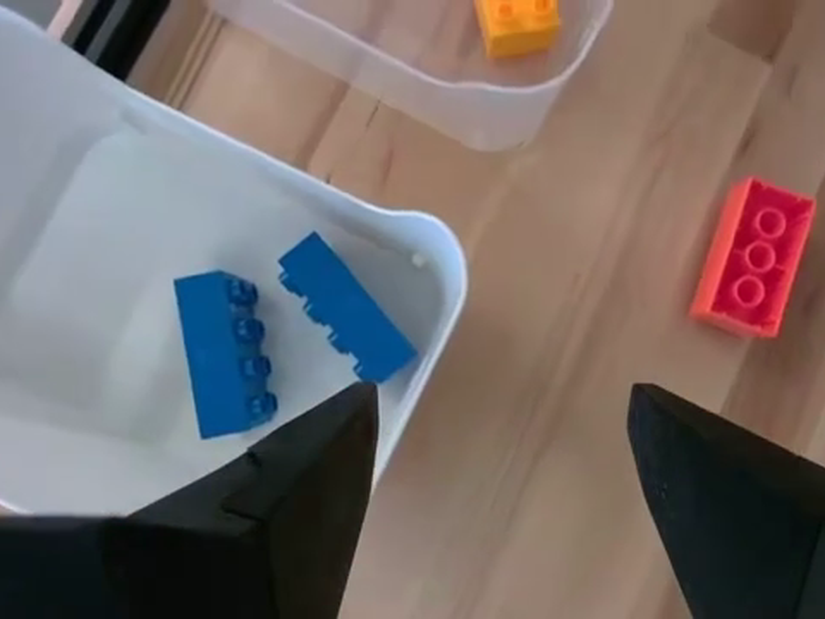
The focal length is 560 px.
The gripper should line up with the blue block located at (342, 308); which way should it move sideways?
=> Left.
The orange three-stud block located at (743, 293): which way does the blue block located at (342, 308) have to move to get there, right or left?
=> Right.
